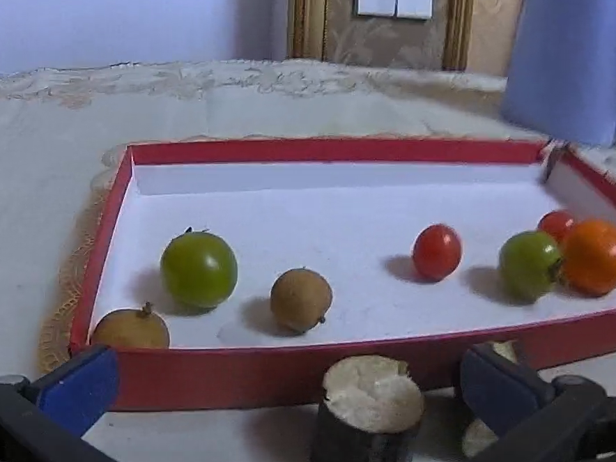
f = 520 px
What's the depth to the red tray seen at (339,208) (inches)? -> About 12.7 inches.
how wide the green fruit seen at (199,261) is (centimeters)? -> About 3.5 centimeters.
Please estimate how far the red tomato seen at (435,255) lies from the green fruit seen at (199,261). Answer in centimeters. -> About 11.6 centimeters.
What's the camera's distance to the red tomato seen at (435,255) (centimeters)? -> About 25.3 centimeters.
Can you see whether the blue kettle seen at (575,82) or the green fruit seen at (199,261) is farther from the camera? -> The blue kettle.
